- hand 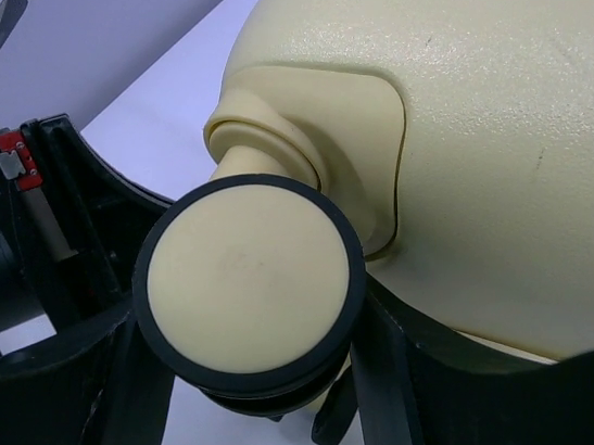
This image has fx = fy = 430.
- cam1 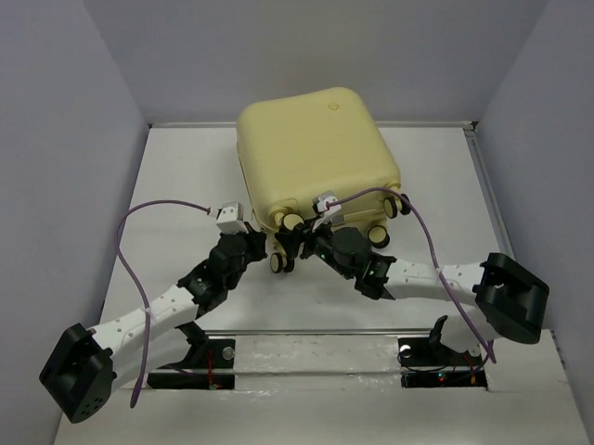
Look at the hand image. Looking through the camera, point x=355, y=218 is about 138 mm away.
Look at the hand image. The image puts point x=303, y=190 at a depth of 111 mm.
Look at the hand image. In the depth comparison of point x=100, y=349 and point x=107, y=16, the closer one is point x=100, y=349.
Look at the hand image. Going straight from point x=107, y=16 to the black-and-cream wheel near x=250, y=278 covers 586 mm.
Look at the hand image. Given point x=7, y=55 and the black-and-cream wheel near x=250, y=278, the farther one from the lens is point x=7, y=55.
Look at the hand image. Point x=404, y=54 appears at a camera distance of 116 mm.
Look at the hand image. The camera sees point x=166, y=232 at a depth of 105 mm.
